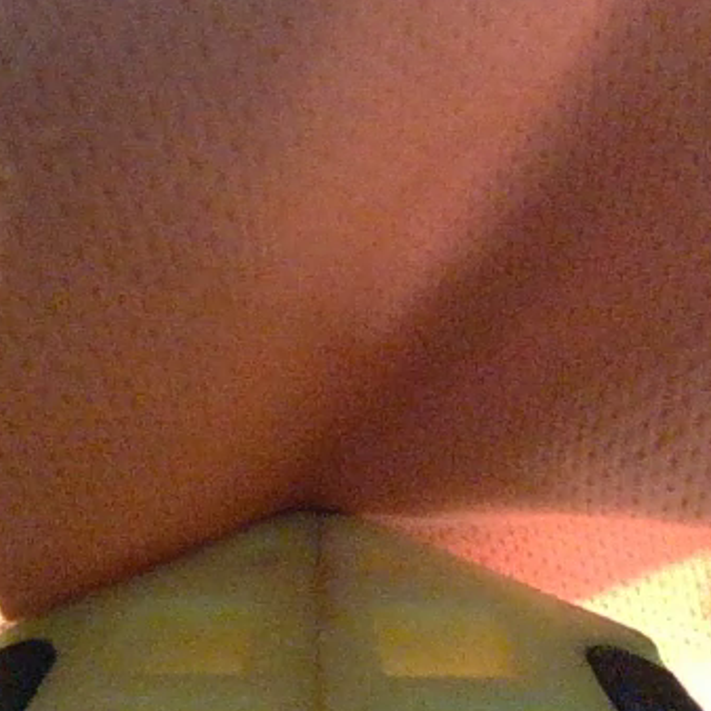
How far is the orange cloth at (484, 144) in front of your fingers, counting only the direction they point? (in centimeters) 0.8 cm.
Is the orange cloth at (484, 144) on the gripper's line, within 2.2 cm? No.
